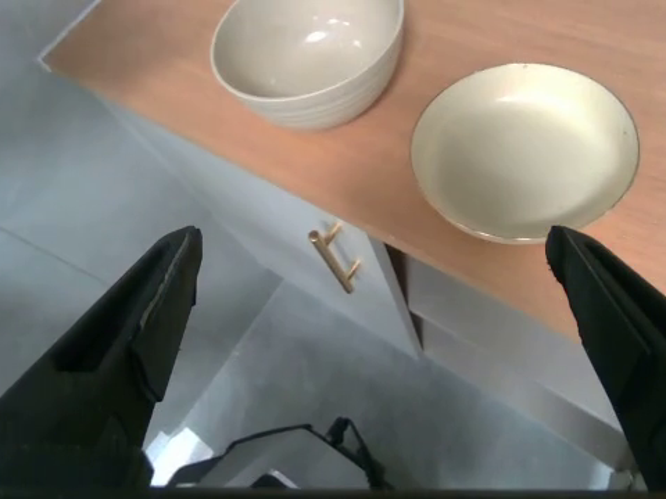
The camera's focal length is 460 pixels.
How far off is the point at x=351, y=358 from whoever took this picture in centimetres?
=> 104.3 cm.
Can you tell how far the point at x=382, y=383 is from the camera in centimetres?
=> 100.3 cm.
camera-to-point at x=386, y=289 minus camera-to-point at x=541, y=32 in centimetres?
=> 16.3 cm.
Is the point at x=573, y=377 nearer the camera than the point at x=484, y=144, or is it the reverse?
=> The point at x=484, y=144.
